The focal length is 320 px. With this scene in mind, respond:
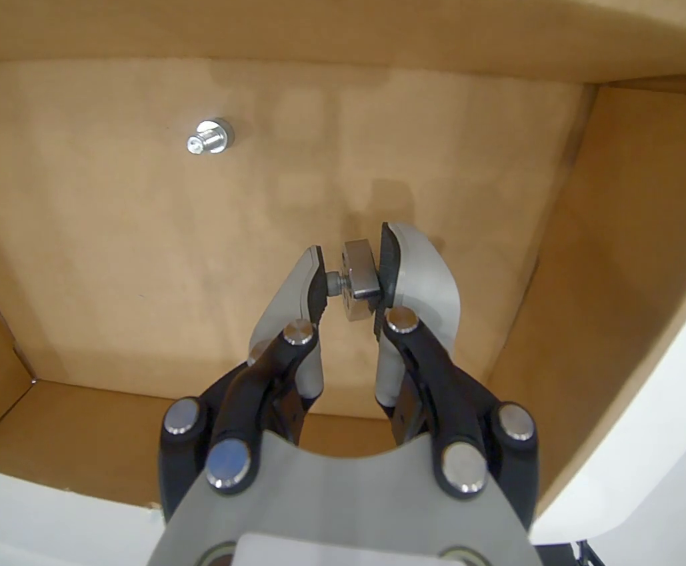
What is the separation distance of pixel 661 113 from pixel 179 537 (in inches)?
6.04

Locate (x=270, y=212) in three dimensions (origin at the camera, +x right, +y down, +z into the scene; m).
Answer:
(-0.031, -0.032, 0.140)

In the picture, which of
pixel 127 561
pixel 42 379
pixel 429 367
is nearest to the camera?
pixel 429 367

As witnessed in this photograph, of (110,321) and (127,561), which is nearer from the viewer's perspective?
(110,321)

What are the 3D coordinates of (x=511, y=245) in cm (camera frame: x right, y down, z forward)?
(7.7, -1.8, 14.3)

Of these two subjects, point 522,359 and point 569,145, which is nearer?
point 569,145

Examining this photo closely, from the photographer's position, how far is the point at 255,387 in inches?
3.04

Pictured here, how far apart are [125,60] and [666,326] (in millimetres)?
199

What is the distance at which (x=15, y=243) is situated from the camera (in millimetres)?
155

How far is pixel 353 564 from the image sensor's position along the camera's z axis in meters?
0.050

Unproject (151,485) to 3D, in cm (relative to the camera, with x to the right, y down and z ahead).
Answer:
(-10.4, 11.1, 17.9)

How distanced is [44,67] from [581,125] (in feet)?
0.694

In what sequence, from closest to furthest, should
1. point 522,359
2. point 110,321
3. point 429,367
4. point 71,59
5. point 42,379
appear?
point 429,367, point 71,59, point 522,359, point 110,321, point 42,379

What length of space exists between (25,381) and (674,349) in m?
0.405

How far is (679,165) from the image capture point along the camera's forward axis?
8.0 cm

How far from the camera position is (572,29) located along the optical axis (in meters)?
0.062

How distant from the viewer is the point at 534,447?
6.9cm

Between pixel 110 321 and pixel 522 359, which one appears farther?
pixel 110 321

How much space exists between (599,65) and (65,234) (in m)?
0.227

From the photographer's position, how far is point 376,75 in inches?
4.24

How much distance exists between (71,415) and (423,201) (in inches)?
9.90

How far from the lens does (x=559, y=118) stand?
0.112 meters

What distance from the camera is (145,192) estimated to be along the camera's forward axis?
137mm
